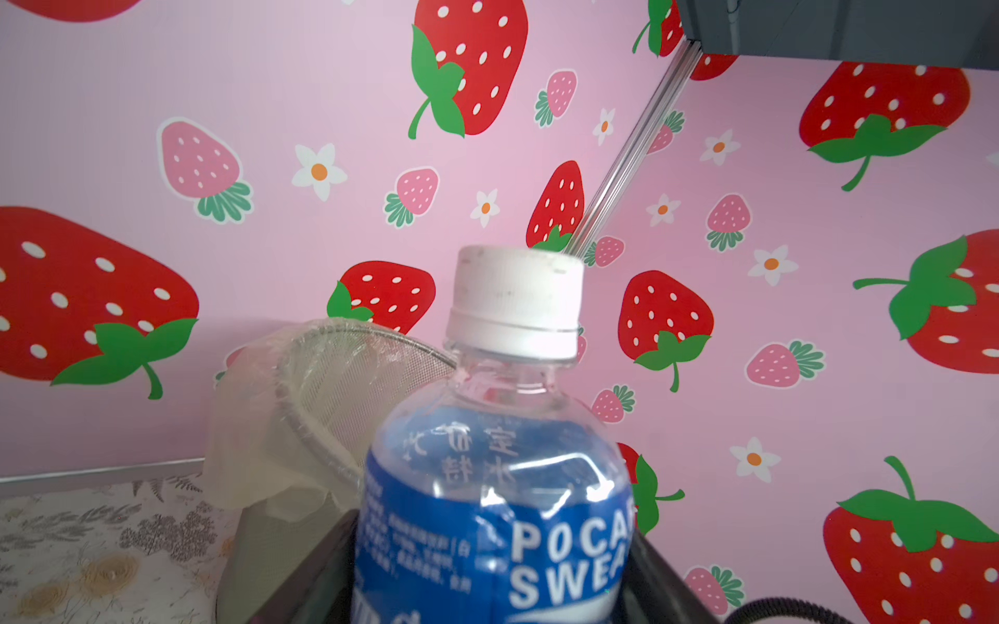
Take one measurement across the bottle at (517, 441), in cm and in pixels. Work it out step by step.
Physical size ≈ 5.4 cm
Edge pixels: (377, 432), (618, 449)
Size in the image = √((618 − 377)² + (449 − 432)²) = 242 px
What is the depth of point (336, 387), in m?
0.421
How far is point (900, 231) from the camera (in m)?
0.492
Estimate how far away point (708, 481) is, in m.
0.598
